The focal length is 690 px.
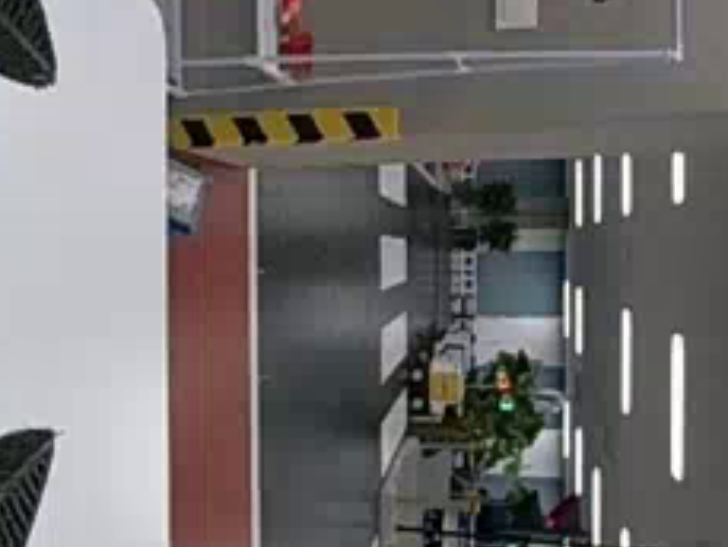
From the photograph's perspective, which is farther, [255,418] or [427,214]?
[427,214]

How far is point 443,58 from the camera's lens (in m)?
1.967

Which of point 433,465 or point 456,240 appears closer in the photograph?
point 433,465

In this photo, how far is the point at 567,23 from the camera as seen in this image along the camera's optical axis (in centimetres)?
205.2

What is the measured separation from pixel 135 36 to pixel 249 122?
170.3 cm

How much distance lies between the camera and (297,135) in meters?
2.251

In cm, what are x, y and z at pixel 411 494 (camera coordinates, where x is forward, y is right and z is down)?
(817.0, 54.4, 259.3)

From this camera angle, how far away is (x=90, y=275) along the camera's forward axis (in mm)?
533

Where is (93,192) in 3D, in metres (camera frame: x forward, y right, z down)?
(0.537, -0.216, -0.065)

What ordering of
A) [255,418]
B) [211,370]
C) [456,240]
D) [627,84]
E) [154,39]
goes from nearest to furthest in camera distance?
[154,39]
[627,84]
[211,370]
[255,418]
[456,240]

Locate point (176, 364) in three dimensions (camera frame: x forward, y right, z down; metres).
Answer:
(2.423, -0.669, 0.322)

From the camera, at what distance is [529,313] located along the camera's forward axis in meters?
12.407

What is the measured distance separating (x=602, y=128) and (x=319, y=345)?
8.821 ft

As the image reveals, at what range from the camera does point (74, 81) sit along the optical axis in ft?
1.699

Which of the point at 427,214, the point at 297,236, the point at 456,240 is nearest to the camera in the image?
the point at 297,236

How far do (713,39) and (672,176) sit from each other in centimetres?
485.7

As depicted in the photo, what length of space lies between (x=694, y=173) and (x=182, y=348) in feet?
15.816

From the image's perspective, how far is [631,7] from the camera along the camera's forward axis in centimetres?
201.5

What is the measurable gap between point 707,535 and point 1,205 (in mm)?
6138

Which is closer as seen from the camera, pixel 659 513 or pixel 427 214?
pixel 659 513

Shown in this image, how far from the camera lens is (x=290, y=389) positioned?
385.1cm

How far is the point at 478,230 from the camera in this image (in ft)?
41.476

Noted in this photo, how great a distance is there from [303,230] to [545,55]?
233.6 cm
